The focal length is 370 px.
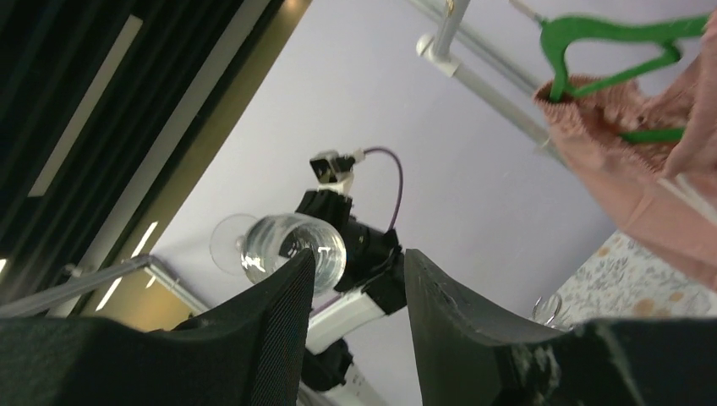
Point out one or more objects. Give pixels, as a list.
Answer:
- glass (292, 245)

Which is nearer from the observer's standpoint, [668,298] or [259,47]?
[668,298]

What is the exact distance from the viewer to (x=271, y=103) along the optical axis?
984 millimetres

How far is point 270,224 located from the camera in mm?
285

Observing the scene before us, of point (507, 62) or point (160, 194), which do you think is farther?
point (160, 194)

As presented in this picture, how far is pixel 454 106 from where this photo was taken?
2.996 ft

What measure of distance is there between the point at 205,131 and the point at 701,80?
9.388ft

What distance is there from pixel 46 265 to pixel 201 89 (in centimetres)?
164.7

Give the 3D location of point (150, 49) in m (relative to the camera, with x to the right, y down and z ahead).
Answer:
(-1.192, -0.890, 2.043)

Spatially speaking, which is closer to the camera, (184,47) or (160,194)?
(184,47)

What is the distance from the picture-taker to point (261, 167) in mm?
1014

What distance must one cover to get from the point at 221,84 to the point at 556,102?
265.8 cm

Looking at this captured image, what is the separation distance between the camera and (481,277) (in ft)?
3.150

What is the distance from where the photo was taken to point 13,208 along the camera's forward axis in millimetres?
2001

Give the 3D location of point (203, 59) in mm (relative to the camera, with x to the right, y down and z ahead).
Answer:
(-1087, -1011, 2488)

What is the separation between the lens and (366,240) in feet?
1.686

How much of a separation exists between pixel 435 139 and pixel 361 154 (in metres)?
0.471

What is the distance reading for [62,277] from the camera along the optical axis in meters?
2.797
